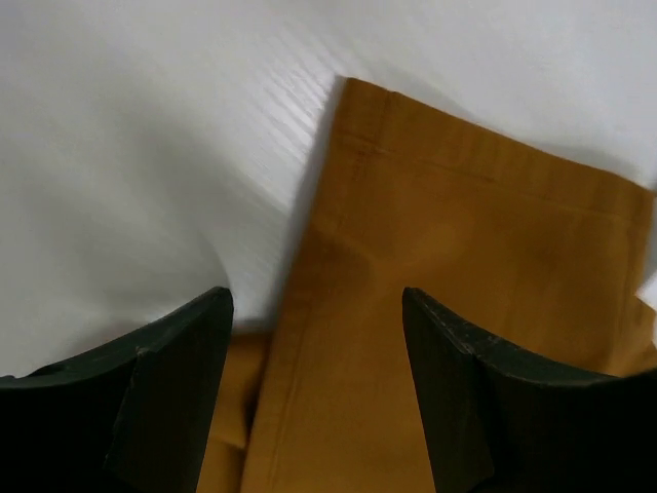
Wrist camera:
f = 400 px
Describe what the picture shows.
A brownish-orange cloth with stitched edges lies on a pale surface, with two dark gripper fingers in front of it.
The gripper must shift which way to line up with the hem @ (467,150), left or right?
right
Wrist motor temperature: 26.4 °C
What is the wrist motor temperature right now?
26.4 °C
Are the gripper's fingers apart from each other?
Yes, there is a gap between them.
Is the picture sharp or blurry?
Somewhat blurry
